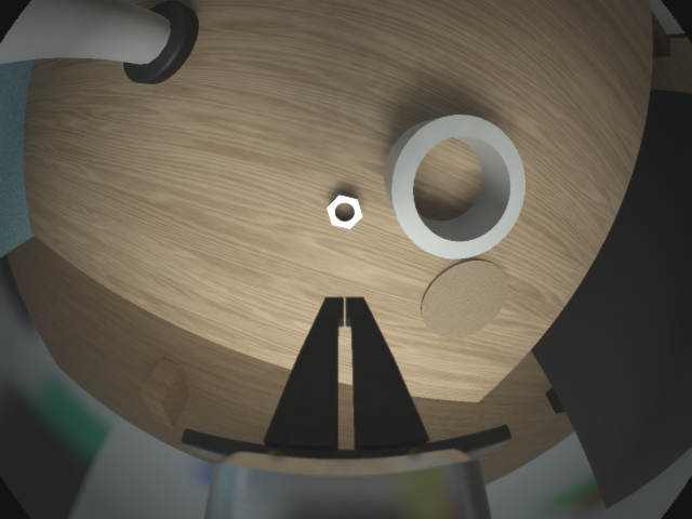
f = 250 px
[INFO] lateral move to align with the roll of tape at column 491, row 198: right by 12.1 cm
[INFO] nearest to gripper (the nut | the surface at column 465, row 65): the nut
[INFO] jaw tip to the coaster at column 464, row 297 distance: 17.8 cm
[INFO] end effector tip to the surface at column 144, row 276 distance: 29.7 cm
